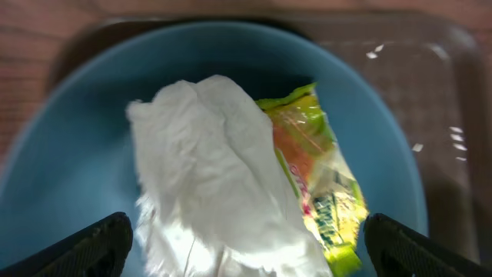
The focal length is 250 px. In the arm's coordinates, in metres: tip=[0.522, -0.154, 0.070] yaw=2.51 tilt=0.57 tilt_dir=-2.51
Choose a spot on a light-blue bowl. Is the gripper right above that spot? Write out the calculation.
Light-blue bowl: at (69, 184)
Going straight down, the gripper lands at: (239, 219)
Gap right in the picture ≈ -0.081 m
Gap up in the picture ≈ 0.013 m
Picture right, in the arm's axes = (cos(yaw), sin(yaw)) = (cos(2.51), sin(2.51)) = (-0.807, 0.590)
Picture up, in the arm's axes = (-sin(yaw), cos(yaw)) = (-0.590, -0.807)
Move = gap right × picture right + gap up × picture up = -0.081 × (-0.807, 0.590) + 0.013 × (-0.590, -0.807) = (0.058, -0.058) m
Goal = tip + move = (0.522, -0.154) + (0.058, -0.058) = (0.580, -0.212) m
Length of the move = √(0.058² + (-0.058)²) = 0.082 m
Lined up (within 0.02 m)? 0.082 ≥ 0.02, so no
